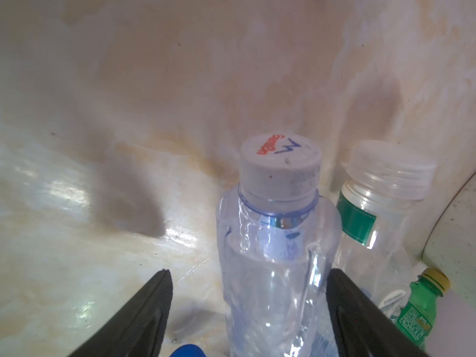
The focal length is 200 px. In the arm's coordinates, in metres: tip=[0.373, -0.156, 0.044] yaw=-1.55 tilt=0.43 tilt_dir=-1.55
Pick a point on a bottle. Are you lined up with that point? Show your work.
Bottle: pixel (416, 320)
Going straight down, the gripper lands at: (219, 231)
Error right in the image ≈ 0.242 m
Error up in the image ≈ -0.199 m
Image right, in the arm's axes = (cos(yaw), sin(yaw)) = (cos(-1.55), sin(-1.55)) = (0.021, -1.000)
Image up, in the arm's axes = (-sin(yaw), cos(yaw)) = (1.000, 0.021)
Move = error right × image right + error up × image up = 0.242 × (0.021, -1.000) + (-0.199) × (1.000, 0.021) = (-0.194, -0.246) m
Goal = tip + move = (0.373, -0.156) + (-0.194, -0.246) = (0.179, -0.402) m
Distance to move = √((-0.194)² + (-0.246)²) = 0.313 m
Lined up (within 0.02 m)? 0.313 ≥ 0.02, so no
